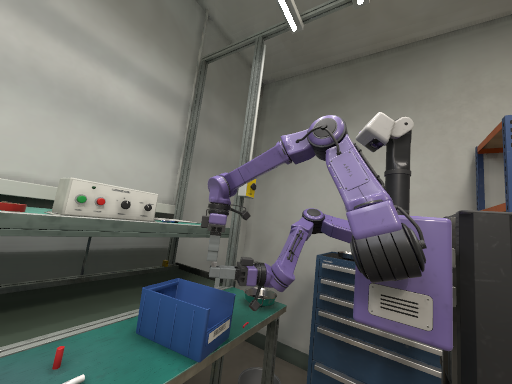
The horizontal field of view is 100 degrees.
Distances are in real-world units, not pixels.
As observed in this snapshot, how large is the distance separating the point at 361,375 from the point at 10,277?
172.9cm

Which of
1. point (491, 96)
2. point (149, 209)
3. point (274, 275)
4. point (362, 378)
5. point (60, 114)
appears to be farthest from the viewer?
point (491, 96)

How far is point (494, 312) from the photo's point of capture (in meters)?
0.409

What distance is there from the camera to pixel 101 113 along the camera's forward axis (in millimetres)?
1131

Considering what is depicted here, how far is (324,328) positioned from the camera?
1283 millimetres

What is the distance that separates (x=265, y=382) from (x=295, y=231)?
687 mm

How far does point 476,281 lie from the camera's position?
0.429 meters

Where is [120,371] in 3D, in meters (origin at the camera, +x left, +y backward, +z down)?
(0.292, -0.461, 0.387)

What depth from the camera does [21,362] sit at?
453 mm

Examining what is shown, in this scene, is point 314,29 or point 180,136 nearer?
point 180,136

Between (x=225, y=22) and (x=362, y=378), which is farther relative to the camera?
(x=225, y=22)

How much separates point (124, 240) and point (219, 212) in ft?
3.065

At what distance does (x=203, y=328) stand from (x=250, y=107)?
3.628 feet

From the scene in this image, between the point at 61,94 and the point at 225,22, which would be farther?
the point at 225,22

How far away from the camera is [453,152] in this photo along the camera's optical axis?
1498 mm

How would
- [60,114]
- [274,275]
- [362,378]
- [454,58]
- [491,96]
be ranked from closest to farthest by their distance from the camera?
1. [274,275]
2. [60,114]
3. [362,378]
4. [491,96]
5. [454,58]

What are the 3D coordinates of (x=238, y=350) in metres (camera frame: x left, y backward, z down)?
(0.155, -1.889, 1.402)

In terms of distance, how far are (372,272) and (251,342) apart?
2098 mm

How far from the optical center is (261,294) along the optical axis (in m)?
1.021

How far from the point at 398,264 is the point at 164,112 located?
1.531m

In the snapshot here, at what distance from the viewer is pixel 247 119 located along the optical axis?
1.251 m

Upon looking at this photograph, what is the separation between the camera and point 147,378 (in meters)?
0.451

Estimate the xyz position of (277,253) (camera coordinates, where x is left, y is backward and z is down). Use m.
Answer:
(-0.206, -2.050, 0.591)
